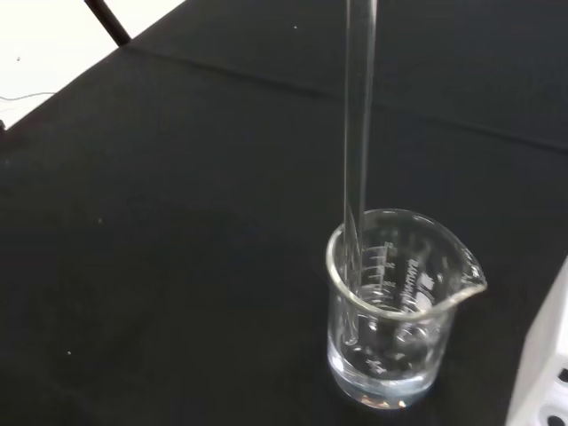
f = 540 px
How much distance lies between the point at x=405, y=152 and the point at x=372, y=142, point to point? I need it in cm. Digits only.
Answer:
3.0
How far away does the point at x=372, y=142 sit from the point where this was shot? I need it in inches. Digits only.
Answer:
18.7
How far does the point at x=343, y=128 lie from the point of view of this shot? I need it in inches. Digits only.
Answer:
19.3
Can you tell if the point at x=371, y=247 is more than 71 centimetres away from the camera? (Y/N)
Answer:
N.
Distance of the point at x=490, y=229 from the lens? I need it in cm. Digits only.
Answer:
39.8
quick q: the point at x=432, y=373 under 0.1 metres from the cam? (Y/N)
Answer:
N.
